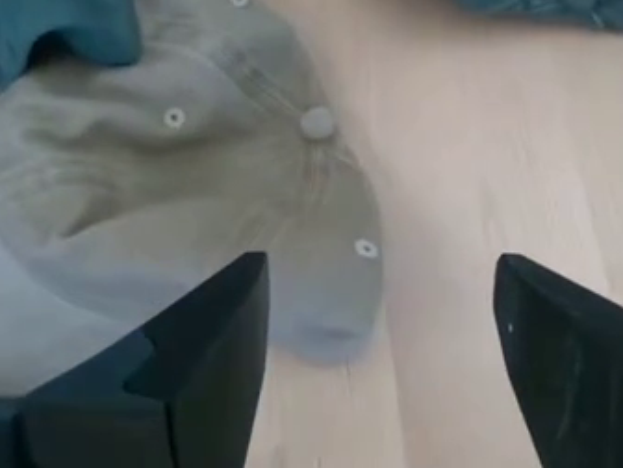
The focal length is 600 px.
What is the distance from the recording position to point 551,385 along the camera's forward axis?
87 mm

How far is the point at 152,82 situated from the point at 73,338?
0.342 feet

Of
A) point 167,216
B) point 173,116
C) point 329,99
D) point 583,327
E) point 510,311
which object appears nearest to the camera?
point 583,327

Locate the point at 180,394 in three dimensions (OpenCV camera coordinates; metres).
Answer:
(-0.014, 0.017, 0.064)

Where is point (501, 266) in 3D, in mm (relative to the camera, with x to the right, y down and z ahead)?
(34, 6, 106)

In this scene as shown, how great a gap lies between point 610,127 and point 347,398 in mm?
168

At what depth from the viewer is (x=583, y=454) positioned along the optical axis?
0.261 ft

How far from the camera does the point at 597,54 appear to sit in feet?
0.907

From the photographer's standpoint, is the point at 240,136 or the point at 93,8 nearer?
the point at 93,8

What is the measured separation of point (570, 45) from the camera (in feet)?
0.915

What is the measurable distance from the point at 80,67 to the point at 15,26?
2.8cm

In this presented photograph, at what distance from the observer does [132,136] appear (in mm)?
238

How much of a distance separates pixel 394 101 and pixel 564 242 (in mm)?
98

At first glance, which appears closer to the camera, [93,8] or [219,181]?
[93,8]

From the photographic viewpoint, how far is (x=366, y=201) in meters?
0.240

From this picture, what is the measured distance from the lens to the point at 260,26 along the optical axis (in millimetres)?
261

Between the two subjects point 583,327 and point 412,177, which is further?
point 412,177

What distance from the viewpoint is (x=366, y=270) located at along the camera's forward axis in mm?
210

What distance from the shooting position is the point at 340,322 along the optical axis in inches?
8.20

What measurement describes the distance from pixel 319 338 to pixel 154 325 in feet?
0.469

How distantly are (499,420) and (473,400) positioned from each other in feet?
0.040

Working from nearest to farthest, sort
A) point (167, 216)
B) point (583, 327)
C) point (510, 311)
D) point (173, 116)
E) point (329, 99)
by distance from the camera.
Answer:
point (583, 327) → point (510, 311) → point (167, 216) → point (173, 116) → point (329, 99)

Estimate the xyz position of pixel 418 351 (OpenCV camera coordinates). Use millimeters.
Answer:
(44, 48, 247)
